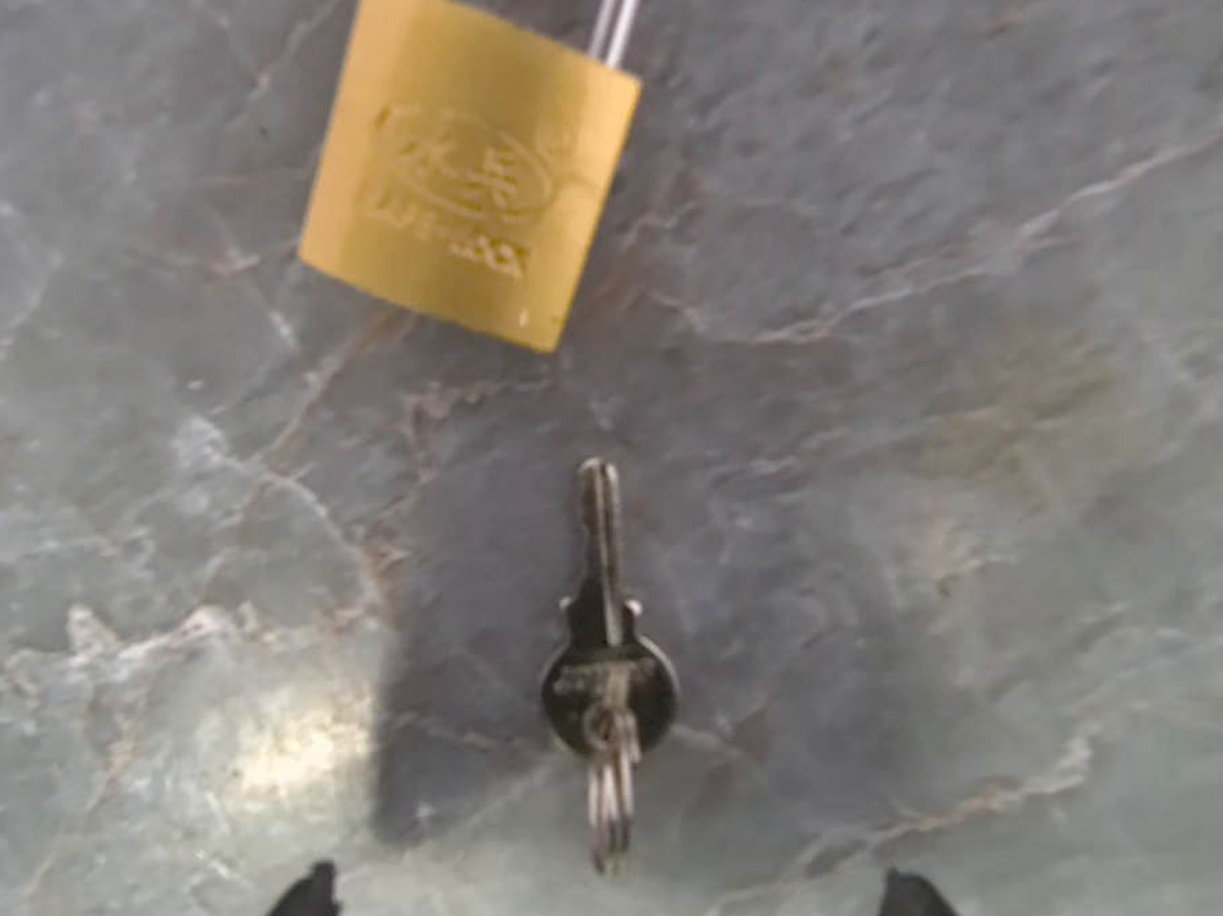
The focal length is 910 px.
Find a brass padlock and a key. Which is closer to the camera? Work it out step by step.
Brass padlock: pixel (481, 122), depth ~ 7.7 cm
Key: pixel (608, 688), depth ~ 10.0 cm
Depths: 7.7 < 10.0
Closer to the camera: brass padlock
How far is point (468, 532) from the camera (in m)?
0.097
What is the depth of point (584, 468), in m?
0.096
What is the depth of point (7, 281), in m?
0.092
